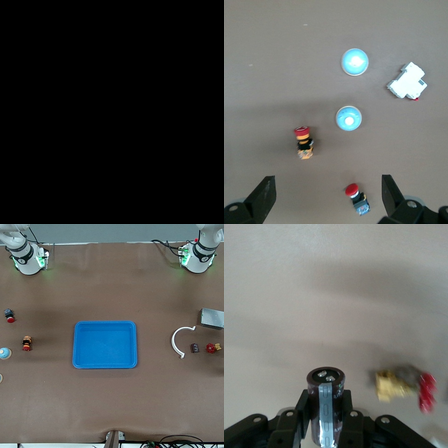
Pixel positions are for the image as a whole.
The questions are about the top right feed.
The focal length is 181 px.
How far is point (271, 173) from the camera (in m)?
0.492
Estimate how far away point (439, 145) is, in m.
0.475
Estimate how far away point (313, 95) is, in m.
0.458
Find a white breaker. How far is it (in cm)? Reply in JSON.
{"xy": [407, 81], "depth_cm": 41.5}
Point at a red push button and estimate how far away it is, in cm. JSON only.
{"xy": [355, 199], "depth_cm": 47.4}
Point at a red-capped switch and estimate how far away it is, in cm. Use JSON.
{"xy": [304, 143], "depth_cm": 45.2}
